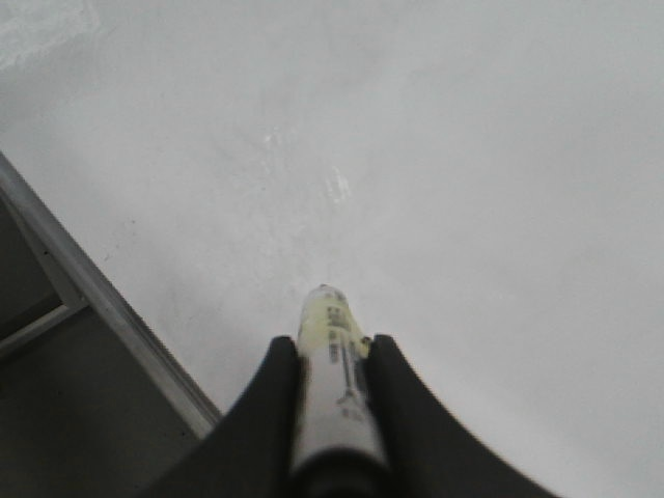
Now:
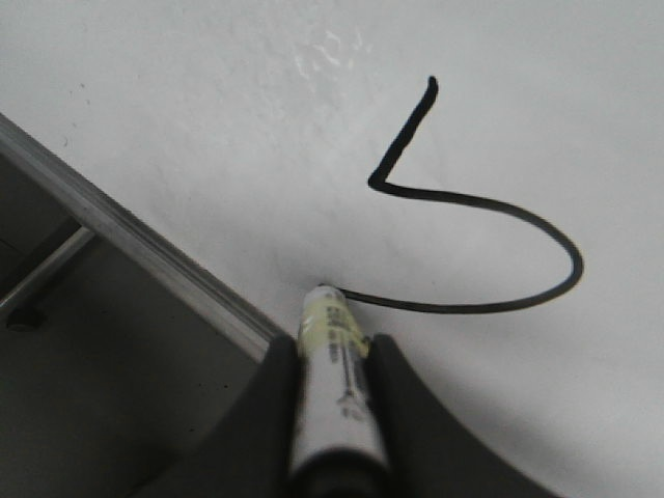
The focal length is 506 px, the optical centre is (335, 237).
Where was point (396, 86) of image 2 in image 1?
[345, 276]
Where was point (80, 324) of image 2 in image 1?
[32, 401]
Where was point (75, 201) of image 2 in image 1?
[100, 302]
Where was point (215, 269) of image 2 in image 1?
[195, 374]
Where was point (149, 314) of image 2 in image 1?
[103, 404]
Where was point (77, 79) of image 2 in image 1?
[130, 217]
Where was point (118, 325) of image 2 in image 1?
[70, 409]
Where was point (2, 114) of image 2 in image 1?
[61, 226]
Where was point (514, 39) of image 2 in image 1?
[415, 267]
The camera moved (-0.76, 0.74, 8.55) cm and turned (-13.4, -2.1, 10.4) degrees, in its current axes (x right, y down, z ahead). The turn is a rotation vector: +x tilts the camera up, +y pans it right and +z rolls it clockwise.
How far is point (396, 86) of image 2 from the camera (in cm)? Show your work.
In image 1: (345, 276)
Lens distortion: small
With the camera's turn undone = (345, 276) rotated by (13.4, 2.1, -10.4) degrees = (360, 153)
Shift in y = 153 - 86 = 67 px
Pixels from centre = 153 - 237 = -84 px
Depth = (focal length * move down - pixels from centre * move ahead) / shift = (506 * 0.74 - (-84) * 8.55) / 67 = (374.44 - (-718.2)) / 67 = 1092.64 / 67 = 16.3 cm
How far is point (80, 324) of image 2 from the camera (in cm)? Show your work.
In image 1: (32, 401)
Lens distortion: small
With the camera's turn undone = (32, 401) rotated by (13.4, 2.1, -10.4) degrees = (94, 322)
Shift in x = 94 - 80 = 14 px
Pixels from centre = 94 - 335 = -241 px
Depth = (focal length * move right - pixels from centre * move ahead) / shift = (506 * (-0.76) - (-241) * 8.55) / 14 = (-384.56 - (-2060.55)) / 14 = 1675.99 / 14 = 119.7 cm
